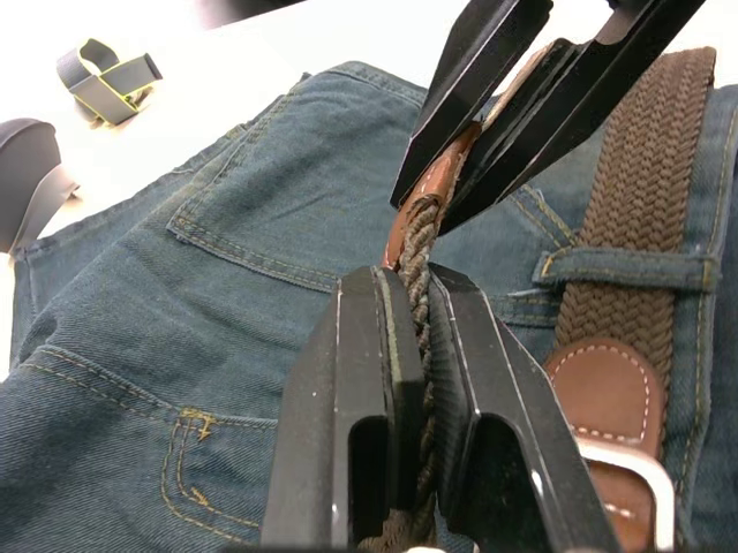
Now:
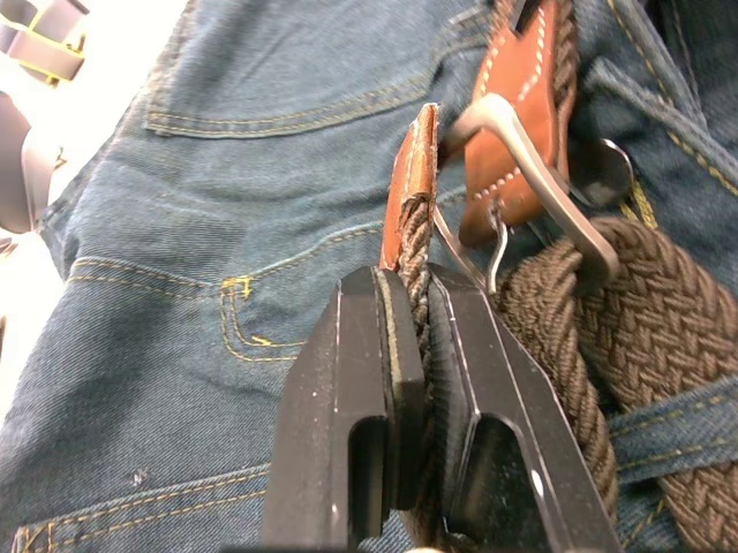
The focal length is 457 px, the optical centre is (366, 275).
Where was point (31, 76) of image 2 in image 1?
[81, 112]
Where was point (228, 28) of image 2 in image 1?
[278, 171]
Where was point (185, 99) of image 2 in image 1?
[215, 216]
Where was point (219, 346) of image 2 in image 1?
[153, 483]
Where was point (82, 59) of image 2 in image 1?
[135, 113]
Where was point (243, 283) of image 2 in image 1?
[204, 422]
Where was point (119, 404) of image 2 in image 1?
[16, 517]
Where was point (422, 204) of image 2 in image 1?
moved
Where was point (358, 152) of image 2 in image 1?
hidden
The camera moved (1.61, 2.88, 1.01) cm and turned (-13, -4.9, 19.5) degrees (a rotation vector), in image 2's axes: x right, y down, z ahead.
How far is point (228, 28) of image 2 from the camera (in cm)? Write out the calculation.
Same point in image 1: (278, 171)
Lens distortion: small
Without the rotation = (278, 171) rotated by (13, 4.9, -19.5) degrees = (263, 91)
Parallax in y = 91 - 28 = 63 px
Pixels from centre = 91 - 275 = -184 px
Depth = (focal length * move down - pixels from centre * move ahead) / parallax = (457 * 2.88 - (-184) * 1.01) / 63 = (1316.16 - (-185.84)) / 63 = 1502 / 63 = 23.8 cm
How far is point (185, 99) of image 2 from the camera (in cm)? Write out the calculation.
Same point in image 1: (215, 216)
Lens distortion: small
Without the rotation = (215, 216) rotated by (13, 4.9, -19.5) degrees = (222, 160)
Parallax in y = 160 - 99 = 61 px
Pixels from centre = 160 - 275 = -115 px
Depth = (focal length * move down - pixels from centre * move ahead) / parallax = (457 * 2.88 - (-115) * 1.01) / 61 = (1316.16 - (-116.15)) / 61 = 1432.31 / 61 = 23.5 cm
